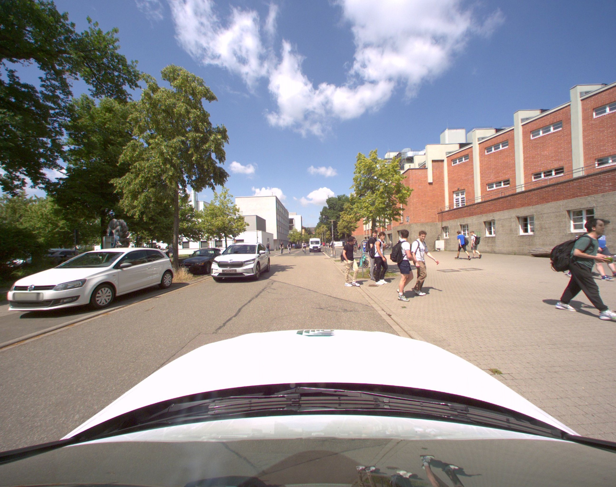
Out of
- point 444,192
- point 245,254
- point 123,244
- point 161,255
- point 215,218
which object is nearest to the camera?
point 161,255

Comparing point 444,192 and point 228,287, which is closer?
point 228,287

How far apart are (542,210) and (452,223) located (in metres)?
8.85

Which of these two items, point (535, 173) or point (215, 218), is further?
point (215, 218)

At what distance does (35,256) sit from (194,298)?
10851 mm

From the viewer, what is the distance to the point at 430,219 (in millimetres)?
24909

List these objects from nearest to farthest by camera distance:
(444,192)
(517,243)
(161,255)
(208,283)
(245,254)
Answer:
(161,255), (208,283), (245,254), (517,243), (444,192)

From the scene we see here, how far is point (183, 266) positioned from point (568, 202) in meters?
20.2

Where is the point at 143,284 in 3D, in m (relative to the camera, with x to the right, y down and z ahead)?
(-5.07, 1.24, 6.94)

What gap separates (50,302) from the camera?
5023 mm

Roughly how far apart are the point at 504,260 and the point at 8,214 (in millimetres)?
84661

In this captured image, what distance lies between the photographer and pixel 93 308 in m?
5.43

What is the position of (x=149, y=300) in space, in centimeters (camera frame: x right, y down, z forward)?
(-468, 165, 661)

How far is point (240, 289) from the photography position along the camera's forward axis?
7888 millimetres

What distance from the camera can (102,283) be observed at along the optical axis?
5.60 metres

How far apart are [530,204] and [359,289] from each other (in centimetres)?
1441

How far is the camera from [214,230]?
2759cm

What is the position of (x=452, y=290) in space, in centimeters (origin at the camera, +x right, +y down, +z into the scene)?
(401, 135, 657)

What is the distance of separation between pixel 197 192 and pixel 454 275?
39.8ft

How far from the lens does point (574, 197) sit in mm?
11899

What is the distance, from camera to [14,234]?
9.90 m

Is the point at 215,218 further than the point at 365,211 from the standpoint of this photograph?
Yes

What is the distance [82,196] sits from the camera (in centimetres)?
1511
